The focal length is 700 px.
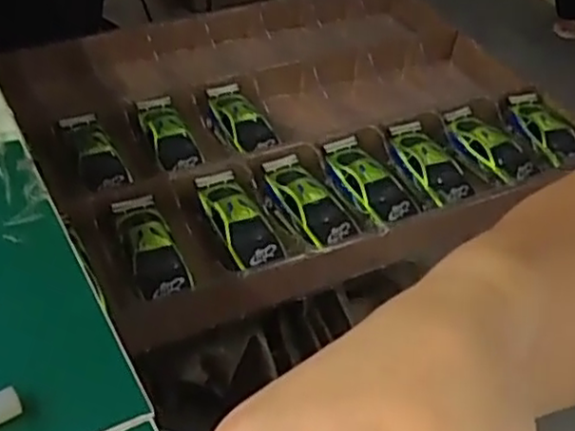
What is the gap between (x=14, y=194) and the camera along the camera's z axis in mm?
360

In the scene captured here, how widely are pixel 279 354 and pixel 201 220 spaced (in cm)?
26.5

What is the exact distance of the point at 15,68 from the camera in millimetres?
790

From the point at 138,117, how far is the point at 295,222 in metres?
0.22

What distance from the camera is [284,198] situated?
2.262 ft

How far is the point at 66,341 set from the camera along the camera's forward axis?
0.30 m

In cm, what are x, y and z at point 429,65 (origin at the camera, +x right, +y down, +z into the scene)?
(18.7, -19.7, 93.4)

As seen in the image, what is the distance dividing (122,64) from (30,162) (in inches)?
21.18

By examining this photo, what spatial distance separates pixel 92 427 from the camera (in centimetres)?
27.0

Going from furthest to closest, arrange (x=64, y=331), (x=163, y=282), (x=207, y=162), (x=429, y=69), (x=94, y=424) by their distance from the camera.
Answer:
1. (x=429, y=69)
2. (x=207, y=162)
3. (x=163, y=282)
4. (x=64, y=331)
5. (x=94, y=424)

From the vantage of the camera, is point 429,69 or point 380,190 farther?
point 429,69

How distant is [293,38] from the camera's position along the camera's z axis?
3.140 feet

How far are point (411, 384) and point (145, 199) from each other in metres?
0.53

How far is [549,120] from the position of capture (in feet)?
2.66

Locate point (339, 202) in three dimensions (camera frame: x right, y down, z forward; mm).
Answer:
(51, -13, 694)

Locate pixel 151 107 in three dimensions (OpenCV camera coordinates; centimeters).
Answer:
(-14.9, -11.8, 76.9)

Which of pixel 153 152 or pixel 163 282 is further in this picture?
pixel 153 152

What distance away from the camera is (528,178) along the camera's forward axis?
0.74m

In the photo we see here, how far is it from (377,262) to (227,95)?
0.28 metres

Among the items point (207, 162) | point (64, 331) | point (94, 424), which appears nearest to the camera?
point (94, 424)

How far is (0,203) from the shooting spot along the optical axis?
13.93 inches

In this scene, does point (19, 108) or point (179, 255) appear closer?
point (179, 255)
